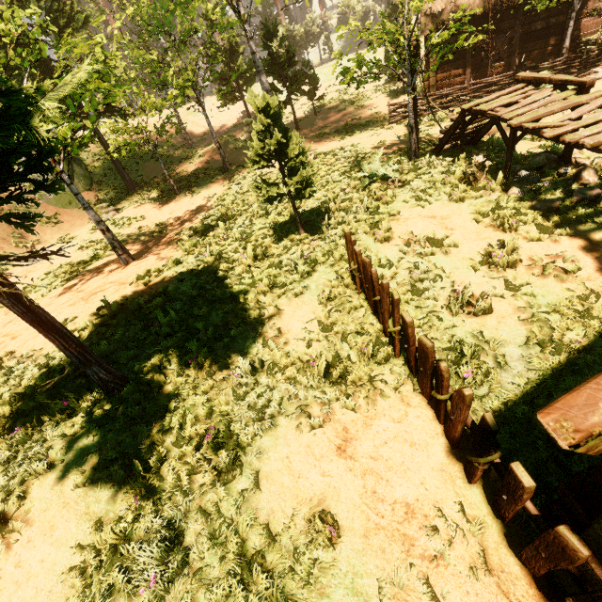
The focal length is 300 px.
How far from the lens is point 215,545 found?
3.55 m

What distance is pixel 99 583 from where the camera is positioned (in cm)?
340

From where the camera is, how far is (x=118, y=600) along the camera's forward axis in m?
3.36

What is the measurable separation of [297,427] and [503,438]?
279 cm

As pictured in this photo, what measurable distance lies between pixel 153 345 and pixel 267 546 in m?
4.06

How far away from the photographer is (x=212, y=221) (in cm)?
1282

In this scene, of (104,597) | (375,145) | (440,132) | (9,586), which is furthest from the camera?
(375,145)

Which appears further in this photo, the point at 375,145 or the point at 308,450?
the point at 375,145

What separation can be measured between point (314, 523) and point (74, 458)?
12.4 ft

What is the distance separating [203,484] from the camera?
4.08m

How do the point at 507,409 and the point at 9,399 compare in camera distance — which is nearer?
the point at 507,409

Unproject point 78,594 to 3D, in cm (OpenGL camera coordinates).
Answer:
(-252, -333, -341)

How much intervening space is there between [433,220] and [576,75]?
12.4 m

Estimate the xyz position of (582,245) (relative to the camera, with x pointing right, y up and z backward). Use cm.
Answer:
(545, 107, -583)

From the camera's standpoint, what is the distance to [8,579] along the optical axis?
12.1 feet

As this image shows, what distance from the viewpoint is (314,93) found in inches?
885

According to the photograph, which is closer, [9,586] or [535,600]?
[535,600]

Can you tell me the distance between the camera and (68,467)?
14.9ft

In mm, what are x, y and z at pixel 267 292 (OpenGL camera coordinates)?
(-764, 204, -6887)

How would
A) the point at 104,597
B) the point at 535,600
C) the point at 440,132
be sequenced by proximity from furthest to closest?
the point at 440,132 > the point at 104,597 > the point at 535,600

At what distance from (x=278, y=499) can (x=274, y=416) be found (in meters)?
1.11

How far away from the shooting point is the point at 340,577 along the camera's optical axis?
327 cm

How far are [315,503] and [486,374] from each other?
3070 millimetres
